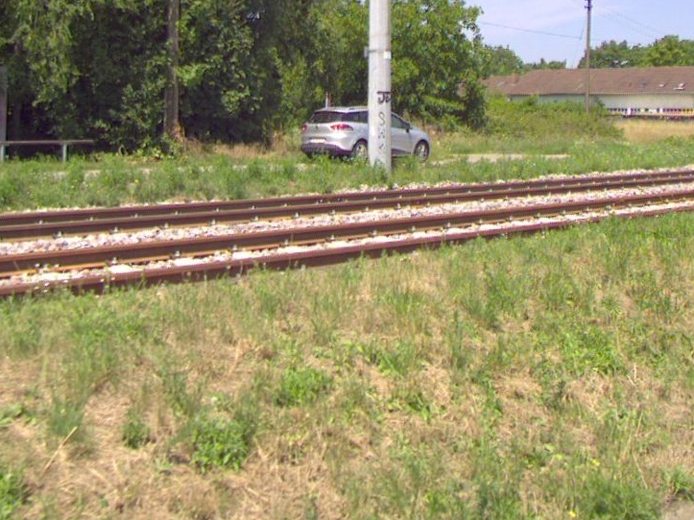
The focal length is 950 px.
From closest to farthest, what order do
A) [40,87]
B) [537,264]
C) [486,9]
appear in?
[537,264]
[40,87]
[486,9]

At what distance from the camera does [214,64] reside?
22891 millimetres

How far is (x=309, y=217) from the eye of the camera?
35.7ft

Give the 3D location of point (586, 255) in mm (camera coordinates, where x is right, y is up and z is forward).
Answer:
(1623, 44, 6767)

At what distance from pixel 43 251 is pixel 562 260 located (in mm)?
4307

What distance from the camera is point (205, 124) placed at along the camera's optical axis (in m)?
24.0

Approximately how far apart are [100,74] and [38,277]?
15794 mm

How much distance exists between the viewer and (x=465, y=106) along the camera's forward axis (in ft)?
183

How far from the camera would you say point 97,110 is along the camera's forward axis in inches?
911

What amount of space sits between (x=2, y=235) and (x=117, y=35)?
580 inches

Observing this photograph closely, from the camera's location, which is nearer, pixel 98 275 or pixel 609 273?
pixel 609 273

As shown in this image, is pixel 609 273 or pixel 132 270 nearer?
pixel 609 273

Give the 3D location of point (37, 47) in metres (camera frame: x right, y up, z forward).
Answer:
(-6.88, 4.49, 20.27)

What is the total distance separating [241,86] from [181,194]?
1108cm

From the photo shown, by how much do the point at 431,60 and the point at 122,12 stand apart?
2631 cm

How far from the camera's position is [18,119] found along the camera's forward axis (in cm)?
2329

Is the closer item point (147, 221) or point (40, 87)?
point (147, 221)

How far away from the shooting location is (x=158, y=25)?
2195cm

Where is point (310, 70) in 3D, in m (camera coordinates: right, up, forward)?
(-1.08, 5.30, 27.46)

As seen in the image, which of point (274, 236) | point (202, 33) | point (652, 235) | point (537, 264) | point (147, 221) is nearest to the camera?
point (537, 264)

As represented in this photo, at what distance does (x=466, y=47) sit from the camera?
4795cm

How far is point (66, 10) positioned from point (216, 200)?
435 inches

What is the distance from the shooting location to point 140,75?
21825 millimetres
